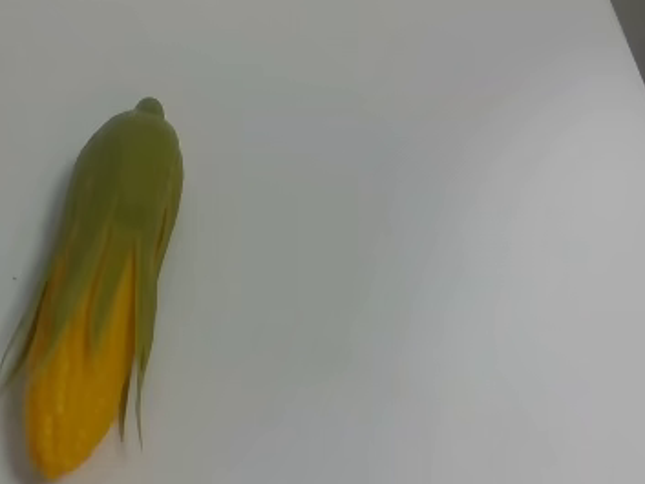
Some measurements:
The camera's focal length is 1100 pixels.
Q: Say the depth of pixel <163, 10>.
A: Pixel <163, 10> sits about 609 millimeters away.
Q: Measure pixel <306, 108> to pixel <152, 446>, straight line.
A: The distance is about 216 millimeters.
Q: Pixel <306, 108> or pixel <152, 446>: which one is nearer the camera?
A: Pretty sure it's pixel <152, 446>.
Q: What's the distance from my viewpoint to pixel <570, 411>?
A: The camera is 460 millimeters from pixel <570, 411>.
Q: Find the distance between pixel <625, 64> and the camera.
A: The depth is 622 millimeters.
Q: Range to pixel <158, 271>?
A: About 447 millimeters from the camera.
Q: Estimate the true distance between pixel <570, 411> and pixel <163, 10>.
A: Just about 312 millimeters.
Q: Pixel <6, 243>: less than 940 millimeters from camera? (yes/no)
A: Yes.
